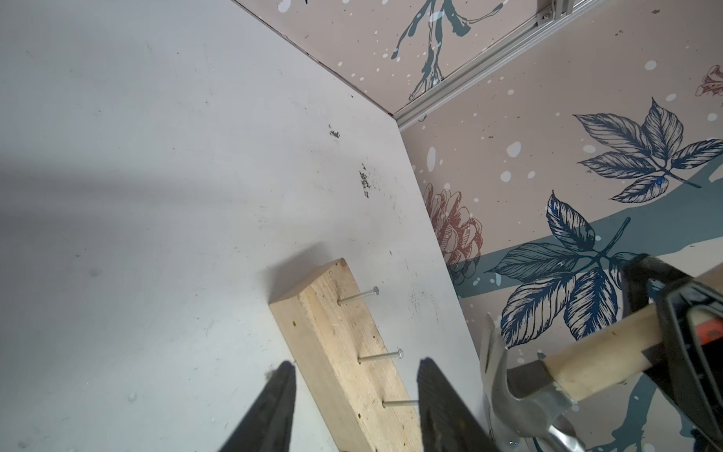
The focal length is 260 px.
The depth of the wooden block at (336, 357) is 0.225 m.
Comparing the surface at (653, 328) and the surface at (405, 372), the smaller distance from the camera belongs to the surface at (653, 328).
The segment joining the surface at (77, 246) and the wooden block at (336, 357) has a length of 0.186 m.
